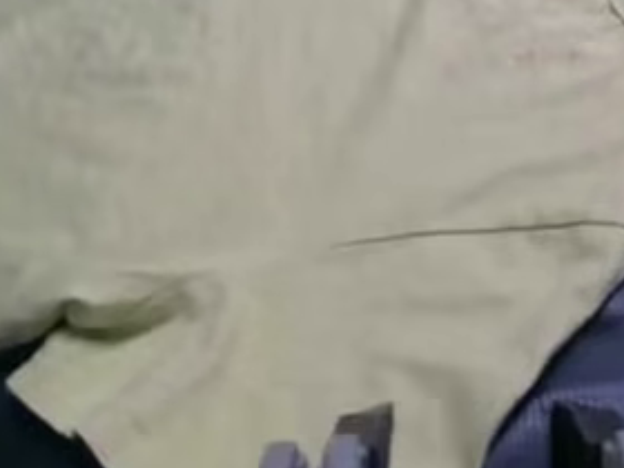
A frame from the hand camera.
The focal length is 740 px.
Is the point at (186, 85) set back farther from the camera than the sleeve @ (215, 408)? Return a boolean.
true
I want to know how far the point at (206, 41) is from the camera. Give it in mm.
Somewhere near 449 millimeters.
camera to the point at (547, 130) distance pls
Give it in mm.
Close to 319 millimeters.
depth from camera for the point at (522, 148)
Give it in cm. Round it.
31 centimeters.
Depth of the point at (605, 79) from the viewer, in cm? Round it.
34 centimeters, roughly.
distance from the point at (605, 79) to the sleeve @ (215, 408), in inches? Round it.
Best guess: 9 inches.
